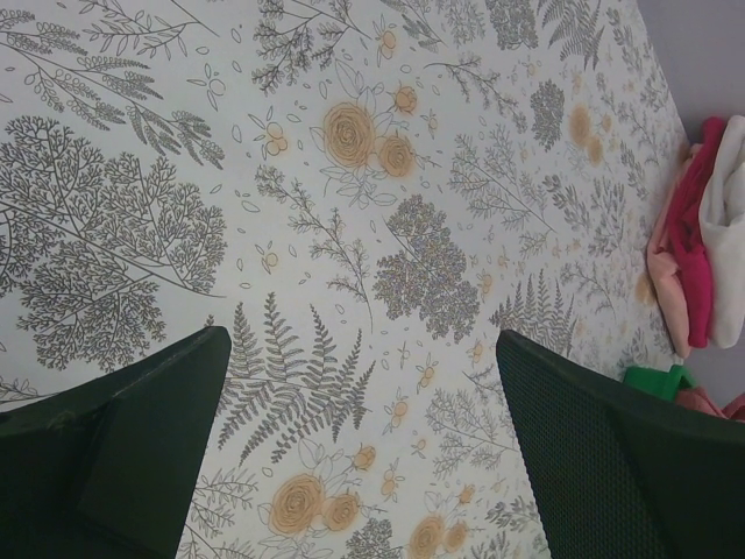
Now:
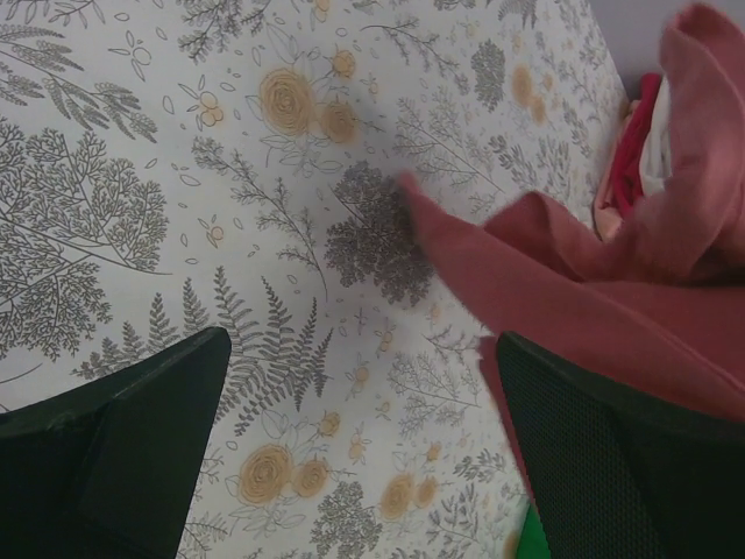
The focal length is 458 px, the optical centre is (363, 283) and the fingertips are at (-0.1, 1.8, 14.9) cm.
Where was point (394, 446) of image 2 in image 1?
[427, 486]
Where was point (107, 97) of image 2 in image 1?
[182, 124]
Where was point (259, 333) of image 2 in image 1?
[303, 361]
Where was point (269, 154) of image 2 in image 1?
[327, 184]
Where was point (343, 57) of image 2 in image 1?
[406, 93]
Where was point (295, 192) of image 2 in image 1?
[349, 223]
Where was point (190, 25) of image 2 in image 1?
[264, 59]
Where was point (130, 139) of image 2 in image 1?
[199, 165]
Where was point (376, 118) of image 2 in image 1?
[434, 153]
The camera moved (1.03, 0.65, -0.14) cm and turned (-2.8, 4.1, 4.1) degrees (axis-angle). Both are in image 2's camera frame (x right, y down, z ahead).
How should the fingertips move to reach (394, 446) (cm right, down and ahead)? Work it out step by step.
In image 1: (427, 486)
Lens distortion: small, but the shift is too small to rely on once the turn is undone
Estimated depth ≈ 38.3 cm
Right of the camera = (x - centre x) * depth / focal length = (394 - 363) * 38.3 / 458 = 2.6 cm
Down from the camera = (y - centre y) * depth / focal length = (446 - 283) * 38.3 / 458 = 13.6 cm
Offset = (right, down, depth) - fingertips = (2.6, 13.6, 38.3) - (-0.1, 1.8, 14.9) = (2.7, 11.8, 23.4) cm
Between the fingers? no
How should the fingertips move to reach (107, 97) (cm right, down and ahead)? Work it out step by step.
In image 1: (182, 124)
Lens distortion: small
Without the rotation = (182, 124) rotated by (2.8, -4.1, -4.1) degrees = (127, 108)
Disparity in x = 127 - 107 = 20 px
Pixels from centre = 127 - 363 = -236 px
Depth = (focal length * move right - pixels from centre * move ahead) / disparity = (458 * 1.03 - (-236) * (-0.14)) / 20 = (471.74 - 33.04) / 20 = 438.7 / 20 = 21.9 cm
Right of the camera ≈ -12.4 cm
Down from the camera ≈ -9.0 cm
Offset = (right, down, depth) - fingertips = (-12.4, -9.0, 21.9) - (-0.1, 1.8, 14.9) = (-12.3, -10.8, 7.0) cm
Between the fingers? no
